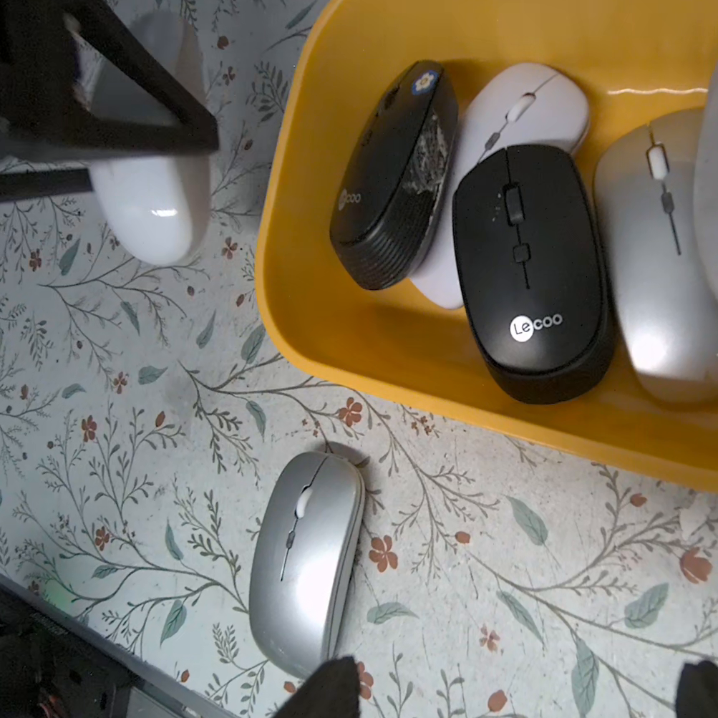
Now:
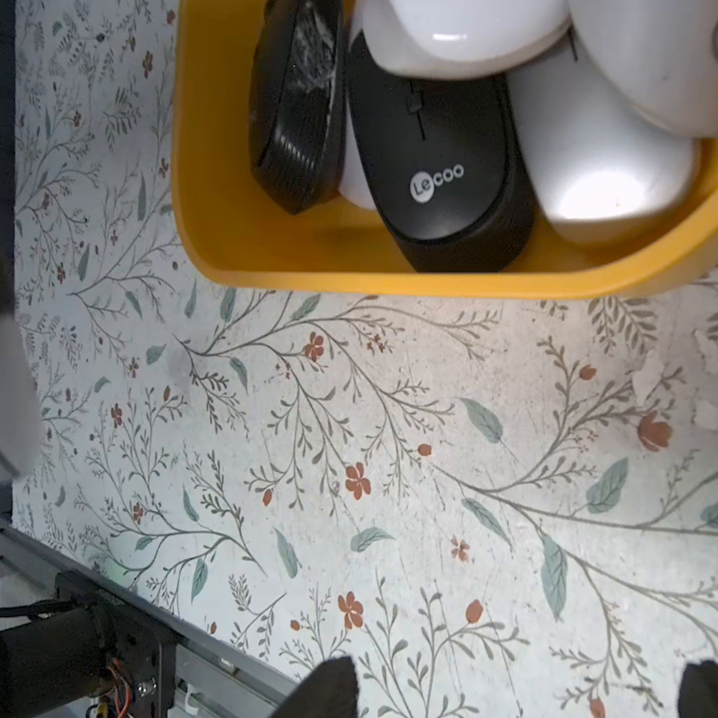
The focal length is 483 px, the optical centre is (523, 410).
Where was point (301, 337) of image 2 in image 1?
[337, 399]
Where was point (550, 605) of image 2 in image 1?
[578, 705]
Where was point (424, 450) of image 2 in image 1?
[461, 537]
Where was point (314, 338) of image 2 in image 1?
[352, 404]
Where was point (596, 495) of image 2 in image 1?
[634, 611]
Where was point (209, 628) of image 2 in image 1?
[179, 676]
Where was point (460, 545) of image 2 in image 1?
[490, 634]
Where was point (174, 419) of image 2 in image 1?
[165, 448]
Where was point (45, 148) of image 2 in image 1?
hidden
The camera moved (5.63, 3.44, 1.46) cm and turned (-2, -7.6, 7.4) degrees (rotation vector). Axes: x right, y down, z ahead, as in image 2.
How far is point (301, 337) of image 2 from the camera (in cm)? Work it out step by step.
Match in image 1: (337, 399)
Lens distortion: small
Corrected for the turn = (337, 399) rotated by (2, 7.6, -7.4) degrees = (406, 402)
Parallax in x = 406 - 301 = 105 px
Pixels from centre = 406 - 523 = -117 px
Depth = (focal length * move right - pixels from centre * move ahead) / parallax = (483 * 5.63 - (-117) * 1.46) / 105 = (2719.29 - (-170.82)) / 105 = 2890.11 / 105 = 27.5 cm
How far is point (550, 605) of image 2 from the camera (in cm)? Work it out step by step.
Match in image 1: (578, 705)
Lens distortion: small, but non-square pixels can throw off triangulation
Depth: about 19.8 cm
